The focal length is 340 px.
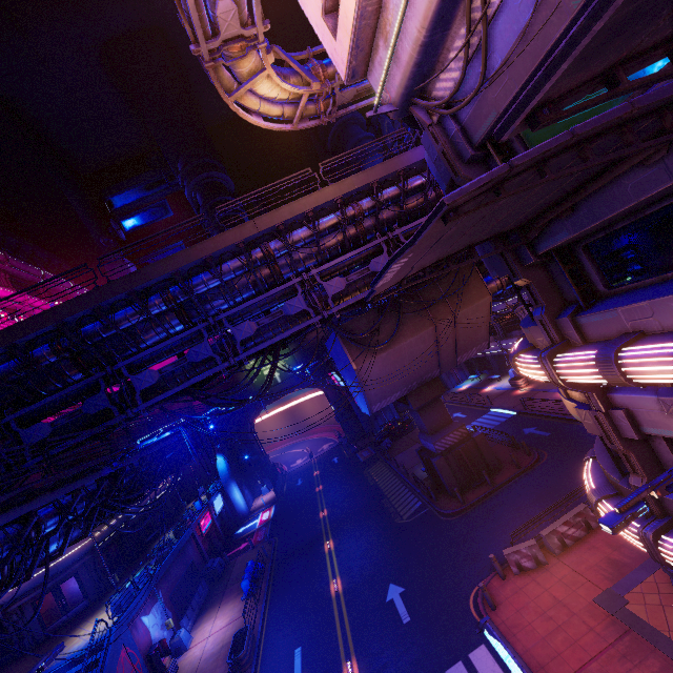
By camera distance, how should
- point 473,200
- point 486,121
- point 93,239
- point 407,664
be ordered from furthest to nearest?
1. point 93,239
2. point 407,664
3. point 486,121
4. point 473,200

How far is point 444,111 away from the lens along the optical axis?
7.74m

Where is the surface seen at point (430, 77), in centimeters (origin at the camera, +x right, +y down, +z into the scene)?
(220, -607, 788)

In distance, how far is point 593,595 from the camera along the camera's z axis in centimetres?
1212

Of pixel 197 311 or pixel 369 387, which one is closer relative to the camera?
pixel 197 311

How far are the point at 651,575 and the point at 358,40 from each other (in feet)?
62.0

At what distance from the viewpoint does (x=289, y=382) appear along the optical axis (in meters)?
51.1

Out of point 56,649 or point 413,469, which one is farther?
point 413,469

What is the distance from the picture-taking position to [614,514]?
5.19 meters

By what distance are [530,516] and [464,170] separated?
1785 cm

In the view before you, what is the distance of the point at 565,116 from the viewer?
7.33 feet

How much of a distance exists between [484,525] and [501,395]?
68.4 ft

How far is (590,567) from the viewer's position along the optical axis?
13.2 meters

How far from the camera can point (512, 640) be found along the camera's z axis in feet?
39.5

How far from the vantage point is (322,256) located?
1742cm

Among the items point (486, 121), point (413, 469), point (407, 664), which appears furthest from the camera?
point (413, 469)

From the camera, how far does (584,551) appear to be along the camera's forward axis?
14.0 m

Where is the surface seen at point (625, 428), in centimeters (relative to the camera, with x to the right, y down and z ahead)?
(676, 215, 788)

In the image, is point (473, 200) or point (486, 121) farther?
point (486, 121)

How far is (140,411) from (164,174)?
201 ft

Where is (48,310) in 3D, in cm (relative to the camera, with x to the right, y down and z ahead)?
(-1169, -105, 1368)

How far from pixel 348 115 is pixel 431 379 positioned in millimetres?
49211

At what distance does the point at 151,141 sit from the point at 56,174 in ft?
65.4
